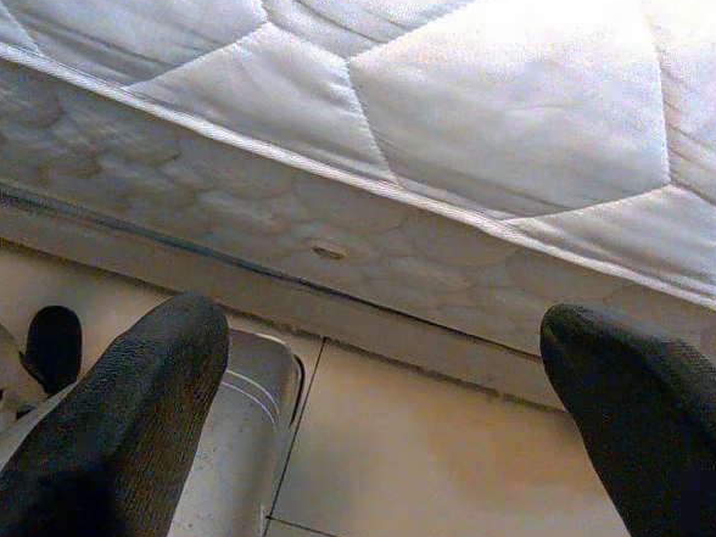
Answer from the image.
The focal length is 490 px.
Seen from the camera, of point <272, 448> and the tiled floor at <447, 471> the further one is the tiled floor at <447, 471>.
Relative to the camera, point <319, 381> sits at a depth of 0.67 m.
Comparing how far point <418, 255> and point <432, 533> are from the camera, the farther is point <432, 533>.
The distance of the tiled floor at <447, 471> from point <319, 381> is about 0.21 m.
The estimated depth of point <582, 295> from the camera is 0.31 m.
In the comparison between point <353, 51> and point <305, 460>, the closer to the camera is point <353, 51>.
